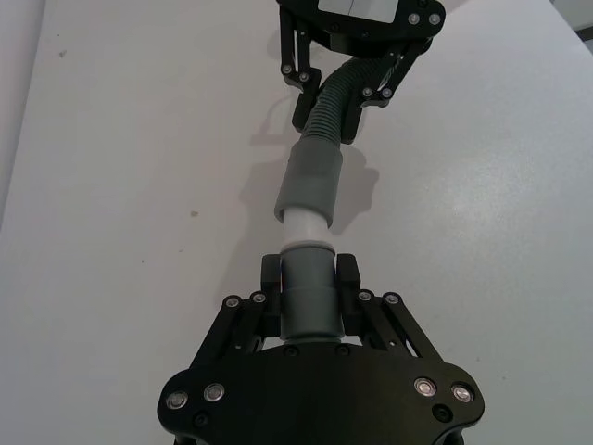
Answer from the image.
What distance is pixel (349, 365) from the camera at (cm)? 9.7 cm.
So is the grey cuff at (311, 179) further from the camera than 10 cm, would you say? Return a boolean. True
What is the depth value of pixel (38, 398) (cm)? 17.2 cm.
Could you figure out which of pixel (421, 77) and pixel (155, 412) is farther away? Pixel (421, 77).
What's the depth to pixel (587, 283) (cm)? 19.3 cm.
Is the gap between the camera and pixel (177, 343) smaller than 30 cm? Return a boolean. True
